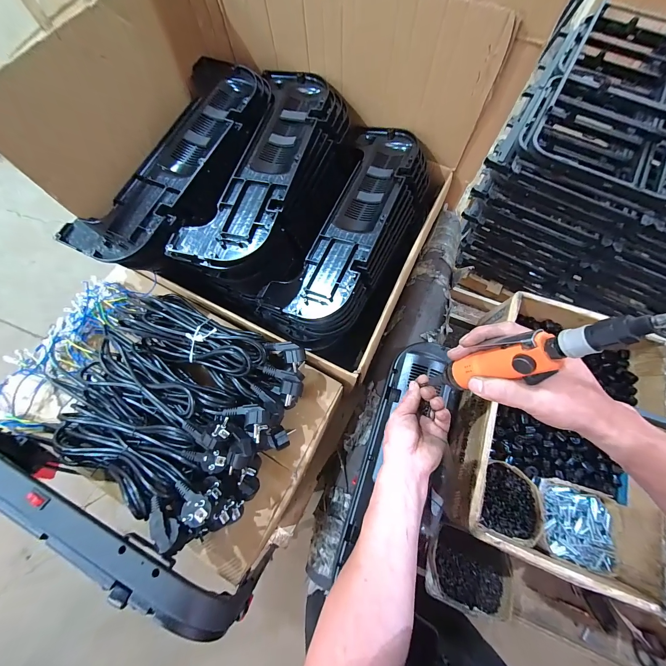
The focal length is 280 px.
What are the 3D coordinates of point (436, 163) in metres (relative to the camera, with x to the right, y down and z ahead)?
(0.242, -0.397, 0.658)

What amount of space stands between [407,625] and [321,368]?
0.35 meters

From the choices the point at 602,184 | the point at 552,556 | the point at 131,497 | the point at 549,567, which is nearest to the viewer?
the point at 131,497

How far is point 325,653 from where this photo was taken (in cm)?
30.3

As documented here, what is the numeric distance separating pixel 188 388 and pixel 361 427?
0.32 metres

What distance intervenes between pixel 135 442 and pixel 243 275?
31.8cm

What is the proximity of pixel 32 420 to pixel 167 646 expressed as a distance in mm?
1383

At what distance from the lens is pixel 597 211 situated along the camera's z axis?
105.0 centimetres

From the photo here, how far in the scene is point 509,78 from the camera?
1.588 feet

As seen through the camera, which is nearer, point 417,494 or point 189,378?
point 417,494

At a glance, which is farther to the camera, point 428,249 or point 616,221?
point 616,221

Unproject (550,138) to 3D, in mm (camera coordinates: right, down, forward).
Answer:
(1080, -962, 1391)

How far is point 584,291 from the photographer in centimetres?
139.9

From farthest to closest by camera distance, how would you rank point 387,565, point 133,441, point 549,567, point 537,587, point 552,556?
point 537,587
point 552,556
point 549,567
point 133,441
point 387,565

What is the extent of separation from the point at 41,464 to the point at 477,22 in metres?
1.07

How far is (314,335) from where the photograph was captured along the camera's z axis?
1.794 feet

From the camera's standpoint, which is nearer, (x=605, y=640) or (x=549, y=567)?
(x=549, y=567)

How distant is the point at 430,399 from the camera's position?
42.3 cm

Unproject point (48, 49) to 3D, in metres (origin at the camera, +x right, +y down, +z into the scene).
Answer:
(-0.410, -0.410, 0.406)

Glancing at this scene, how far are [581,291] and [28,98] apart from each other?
6.409 ft

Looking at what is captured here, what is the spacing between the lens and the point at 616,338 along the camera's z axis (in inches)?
8.31

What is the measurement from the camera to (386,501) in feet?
1.24

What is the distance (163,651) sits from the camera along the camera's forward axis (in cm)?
120.0
